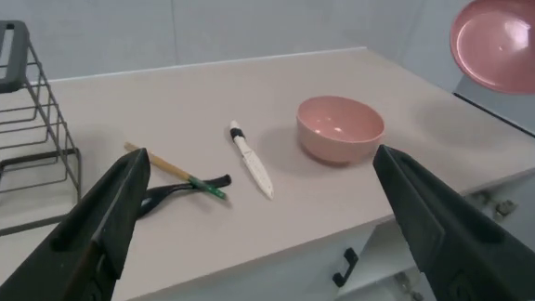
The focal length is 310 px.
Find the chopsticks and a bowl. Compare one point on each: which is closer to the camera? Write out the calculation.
Chopsticks: pixel (168, 167), depth ≈ 48.3 cm
Bowl: pixel (338, 127), depth ≈ 58.1 cm
Comparison: 48.3 < 58.1
Closer: chopsticks
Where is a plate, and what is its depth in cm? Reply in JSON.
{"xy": [498, 42], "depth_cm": 48.3}
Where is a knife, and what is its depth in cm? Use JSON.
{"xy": [256, 175], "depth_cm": 49.4}
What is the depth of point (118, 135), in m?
0.57
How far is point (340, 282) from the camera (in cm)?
57.6
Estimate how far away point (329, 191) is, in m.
0.48
